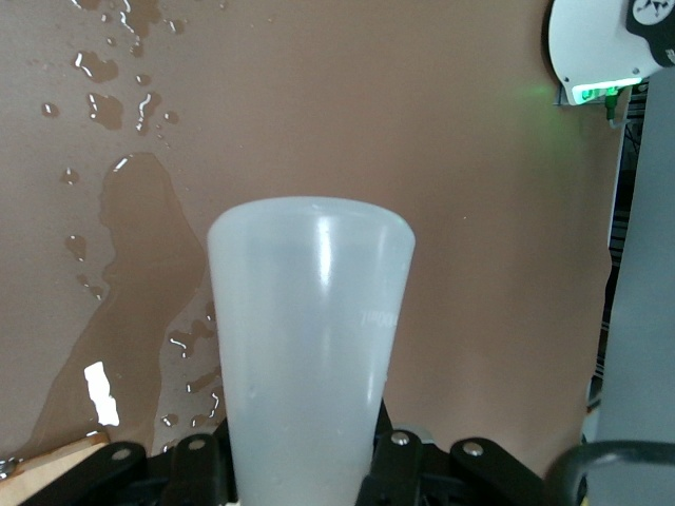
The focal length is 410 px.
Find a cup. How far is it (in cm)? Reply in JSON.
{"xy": [310, 269], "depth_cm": 11.4}
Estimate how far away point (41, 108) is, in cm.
27.8
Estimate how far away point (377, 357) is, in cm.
12.6
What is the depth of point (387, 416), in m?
0.13
